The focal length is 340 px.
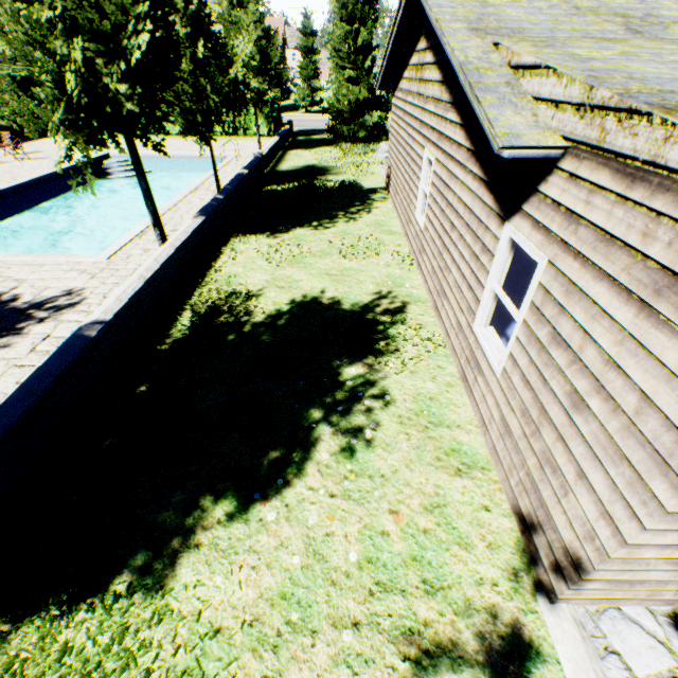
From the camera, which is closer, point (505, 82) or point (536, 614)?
point (536, 614)

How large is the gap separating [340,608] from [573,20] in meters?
8.30

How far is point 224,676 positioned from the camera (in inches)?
111

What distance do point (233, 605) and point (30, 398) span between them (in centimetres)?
344

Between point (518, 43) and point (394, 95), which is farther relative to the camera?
point (394, 95)

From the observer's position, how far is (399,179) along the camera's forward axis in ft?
37.3

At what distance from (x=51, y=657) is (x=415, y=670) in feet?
10.1

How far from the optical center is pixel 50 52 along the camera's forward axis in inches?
215

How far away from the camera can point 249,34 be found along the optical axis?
16484 millimetres

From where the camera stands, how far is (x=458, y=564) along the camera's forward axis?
11.5 ft

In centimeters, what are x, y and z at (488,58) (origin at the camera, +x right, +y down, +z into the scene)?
(182, -341, 412)

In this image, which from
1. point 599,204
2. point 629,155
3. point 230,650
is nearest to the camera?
point 629,155

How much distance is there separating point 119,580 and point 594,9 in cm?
1014

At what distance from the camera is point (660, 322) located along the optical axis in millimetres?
2125

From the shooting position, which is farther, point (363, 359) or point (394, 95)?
point (394, 95)

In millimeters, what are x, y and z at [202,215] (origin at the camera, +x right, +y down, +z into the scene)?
(-3774, -3422, 9398)

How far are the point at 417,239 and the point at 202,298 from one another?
5.42 metres

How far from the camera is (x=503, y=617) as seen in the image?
3154mm

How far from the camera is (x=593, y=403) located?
2670mm

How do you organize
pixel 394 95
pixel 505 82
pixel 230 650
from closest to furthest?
pixel 230 650 < pixel 505 82 < pixel 394 95

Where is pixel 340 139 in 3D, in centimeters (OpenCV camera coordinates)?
(11, -1401, 2378)

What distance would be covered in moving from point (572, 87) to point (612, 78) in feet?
0.93

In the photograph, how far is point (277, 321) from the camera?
6.85 metres
